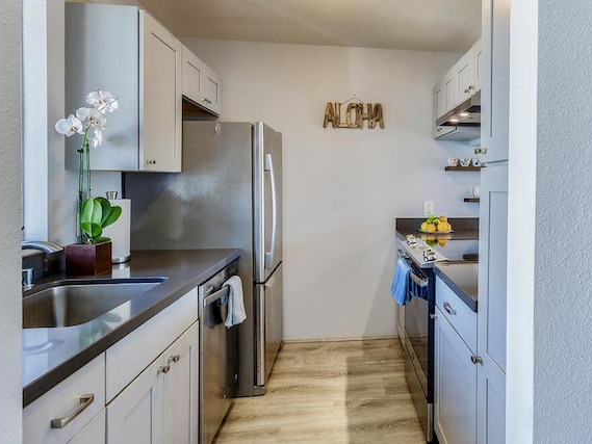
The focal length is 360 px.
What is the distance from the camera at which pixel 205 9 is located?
8.01ft

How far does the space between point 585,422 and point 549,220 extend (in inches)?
14.2

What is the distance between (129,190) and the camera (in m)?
2.20

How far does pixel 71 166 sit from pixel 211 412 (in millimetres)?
1344

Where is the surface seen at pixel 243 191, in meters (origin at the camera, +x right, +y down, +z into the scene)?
(-0.31, -0.18, 2.18)

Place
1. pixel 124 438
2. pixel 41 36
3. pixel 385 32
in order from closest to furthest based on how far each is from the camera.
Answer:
1. pixel 124 438
2. pixel 41 36
3. pixel 385 32

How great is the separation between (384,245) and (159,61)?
2.15 m

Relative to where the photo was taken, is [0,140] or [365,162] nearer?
[0,140]

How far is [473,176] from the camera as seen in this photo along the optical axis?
10.1 ft

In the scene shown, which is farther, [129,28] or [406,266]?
[406,266]

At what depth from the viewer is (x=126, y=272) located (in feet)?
5.23

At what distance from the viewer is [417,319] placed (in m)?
2.06

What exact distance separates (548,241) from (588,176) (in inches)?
5.3

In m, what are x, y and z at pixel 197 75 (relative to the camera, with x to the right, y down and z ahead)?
(-0.64, -0.96, 2.38)

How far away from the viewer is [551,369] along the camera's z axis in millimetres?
610

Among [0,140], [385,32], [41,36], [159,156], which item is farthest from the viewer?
[385,32]

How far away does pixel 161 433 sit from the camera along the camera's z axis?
1.22 metres

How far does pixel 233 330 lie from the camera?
2.17 metres

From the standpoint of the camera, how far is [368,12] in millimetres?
2409

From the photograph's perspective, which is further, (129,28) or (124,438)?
(129,28)

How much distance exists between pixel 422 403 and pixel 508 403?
133 centimetres

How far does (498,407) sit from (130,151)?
1.82 metres

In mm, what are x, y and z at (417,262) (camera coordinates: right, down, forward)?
(627, 209, 1837)
